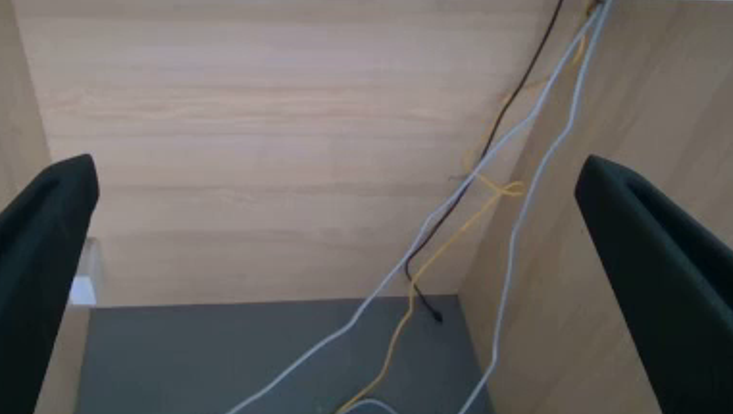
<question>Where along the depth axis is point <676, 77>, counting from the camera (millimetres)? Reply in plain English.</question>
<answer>From the viewpoint of this photo, point <676, 77> is 727 mm away.</answer>
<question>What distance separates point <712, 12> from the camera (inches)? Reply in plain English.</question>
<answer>Looking through the camera, point <712, 12> is about 26.8 in away.</answer>
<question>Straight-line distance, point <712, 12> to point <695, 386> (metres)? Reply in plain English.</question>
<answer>Point <712, 12> and point <695, 386> sit about 0.689 m from each other.</answer>
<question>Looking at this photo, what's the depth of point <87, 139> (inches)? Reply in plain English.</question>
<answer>From the viewpoint of this photo, point <87, 139> is 32.9 in away.</answer>
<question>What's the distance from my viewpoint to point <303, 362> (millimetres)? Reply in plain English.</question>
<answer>From the lens, point <303, 362> is about 1141 mm away.</answer>
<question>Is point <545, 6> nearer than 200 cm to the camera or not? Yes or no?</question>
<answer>yes</answer>
